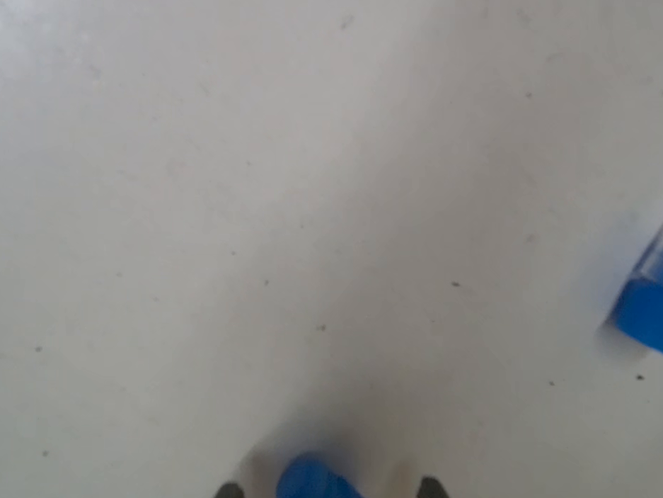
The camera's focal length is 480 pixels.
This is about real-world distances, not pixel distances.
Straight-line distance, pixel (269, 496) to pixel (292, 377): 3.2 centimeters.
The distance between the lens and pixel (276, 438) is 10.8 centimeters.
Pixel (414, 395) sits 11.1 centimeters from the camera.
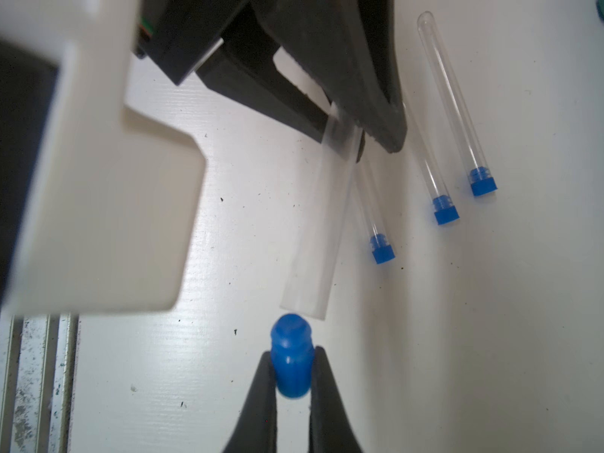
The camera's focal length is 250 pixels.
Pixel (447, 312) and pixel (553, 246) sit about 10.7 centimeters from each other.
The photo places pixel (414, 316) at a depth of 21.7 centimeters.
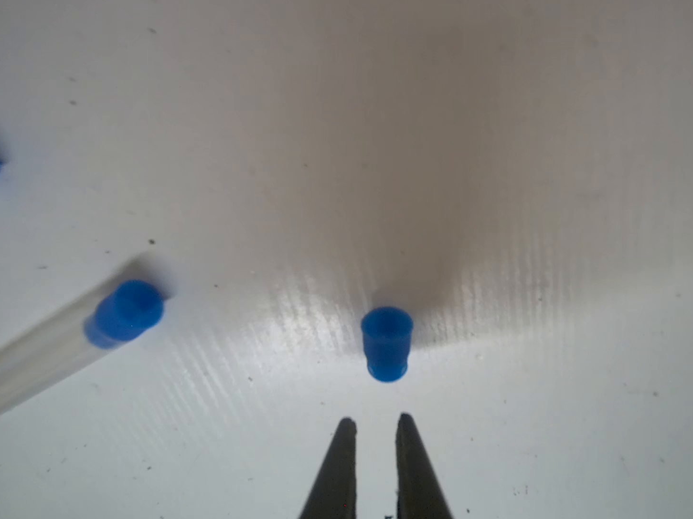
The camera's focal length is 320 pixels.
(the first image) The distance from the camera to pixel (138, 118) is 7.8 centimeters.
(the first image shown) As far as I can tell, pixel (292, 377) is 10.3 centimeters from the camera.
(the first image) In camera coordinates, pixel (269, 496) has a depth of 11.5 centimeters.
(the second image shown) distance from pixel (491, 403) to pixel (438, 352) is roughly 5.5 centimeters
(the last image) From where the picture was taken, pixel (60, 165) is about 10.5 centimeters away.
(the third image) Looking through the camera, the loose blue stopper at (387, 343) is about 10.8 centimeters away.
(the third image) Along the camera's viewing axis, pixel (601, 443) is 12.3 centimeters out.
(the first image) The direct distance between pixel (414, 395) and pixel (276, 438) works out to 3.3 centimeters.
